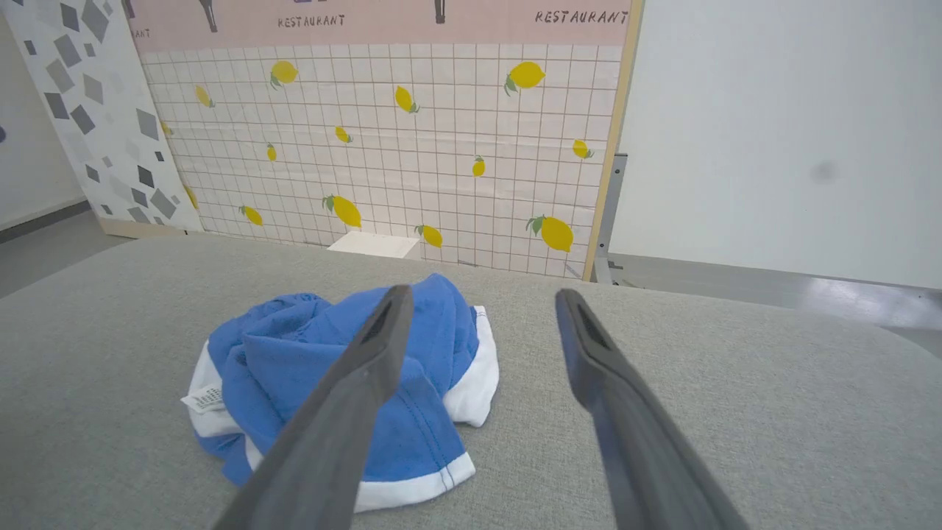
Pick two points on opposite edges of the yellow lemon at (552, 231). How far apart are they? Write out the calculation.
Actual size ≈ 11.4 cm
Endpoints: (535, 218), (570, 245)
Apparent size = √((570 − 535)² + (245 − 218)²) = 44 px
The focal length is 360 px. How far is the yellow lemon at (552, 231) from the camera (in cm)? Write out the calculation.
Depth = focal length × actual size ÷ apparent size = 360 × 11.4 ÷ 44 = 93.3 cm
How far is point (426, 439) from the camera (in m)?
0.21
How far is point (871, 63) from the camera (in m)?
0.73
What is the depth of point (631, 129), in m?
0.92
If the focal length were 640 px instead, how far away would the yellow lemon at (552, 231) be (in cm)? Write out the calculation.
Depth = focal length × actual size ÷ apparent size = 640 × 11.4 ÷ 44 = 165.8 cm
